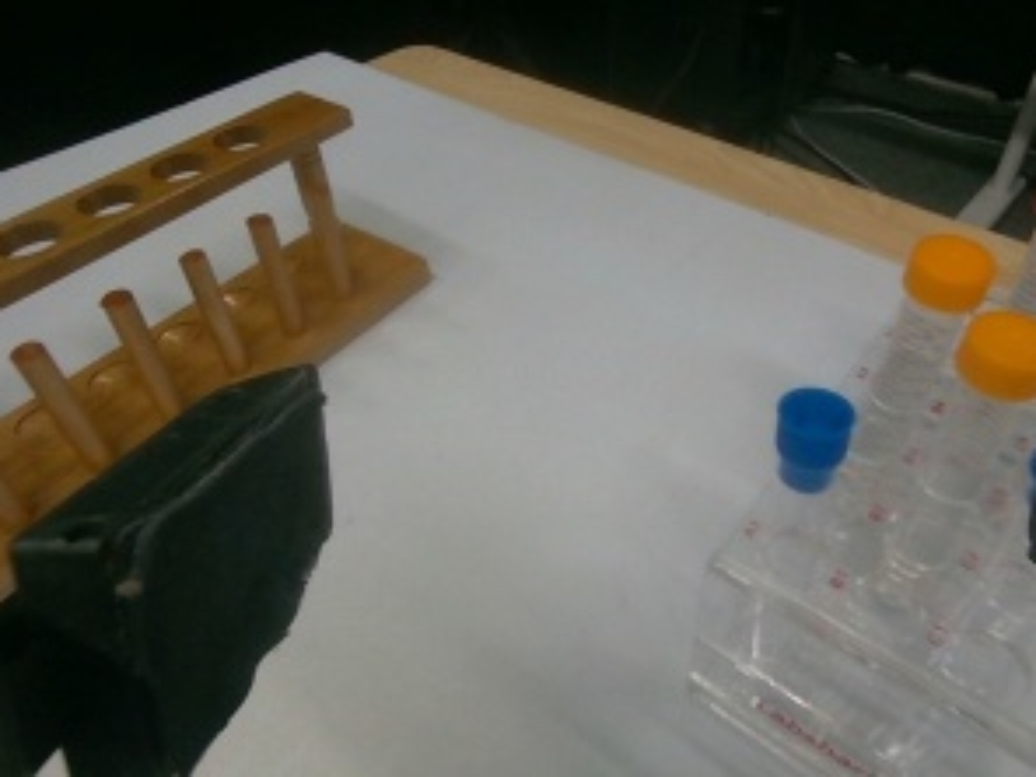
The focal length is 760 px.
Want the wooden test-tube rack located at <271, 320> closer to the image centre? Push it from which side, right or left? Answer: left
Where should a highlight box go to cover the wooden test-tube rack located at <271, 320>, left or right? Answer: left
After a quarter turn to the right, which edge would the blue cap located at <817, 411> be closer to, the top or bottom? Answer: bottom
